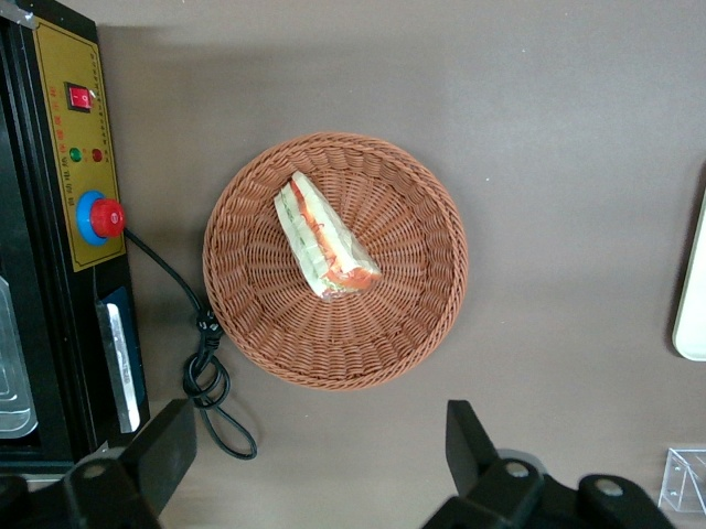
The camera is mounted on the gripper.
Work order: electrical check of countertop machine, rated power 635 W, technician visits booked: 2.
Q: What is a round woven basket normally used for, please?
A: Holding or serving items.
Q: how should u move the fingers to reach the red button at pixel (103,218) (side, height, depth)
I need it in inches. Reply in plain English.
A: To get to the red button at pixel (103,218): 9.6 inches left, 2.3 inches up and 11.3 inches forward.
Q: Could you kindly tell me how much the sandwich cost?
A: Sorry, the photo can't tell that.
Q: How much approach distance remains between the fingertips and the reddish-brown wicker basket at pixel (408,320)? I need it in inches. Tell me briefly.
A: Still 13.6 inches.
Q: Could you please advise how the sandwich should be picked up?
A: Gently, without squeezing it.
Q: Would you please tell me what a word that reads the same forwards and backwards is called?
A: Such a word is called a palindrome.
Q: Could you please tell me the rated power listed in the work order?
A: The rated power listed is 635 W.
